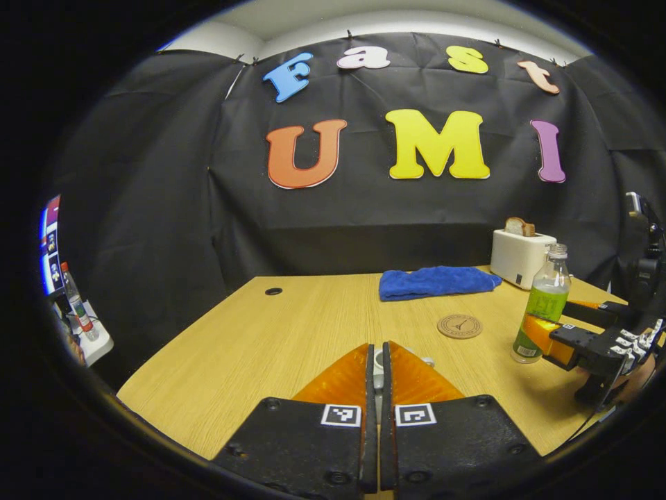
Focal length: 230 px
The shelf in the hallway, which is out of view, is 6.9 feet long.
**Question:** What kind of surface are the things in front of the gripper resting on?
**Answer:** A light wooden table

**Question:** In terms of distance to the camera, which is greater: the spot at pixel 353,198 or the spot at pixel 466,401?
**Answer:** The spot at pixel 353,198

**Question:** Which object, the spot at pixel 416,235 or the spot at pixel 207,185, has more distance to the camera?
**Answer:** The spot at pixel 207,185

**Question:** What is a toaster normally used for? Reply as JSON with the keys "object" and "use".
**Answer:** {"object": "toaster", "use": "browning slices of bread with heat"}

**Question:** Checking: how far is the blue cloth at pixel 434,282 from my camera right now (centimeters)?
**Answer:** 52.3 cm

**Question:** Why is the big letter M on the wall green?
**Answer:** The big letter M isn't green; it's yellow.

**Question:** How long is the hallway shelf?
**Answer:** 6.9 feet

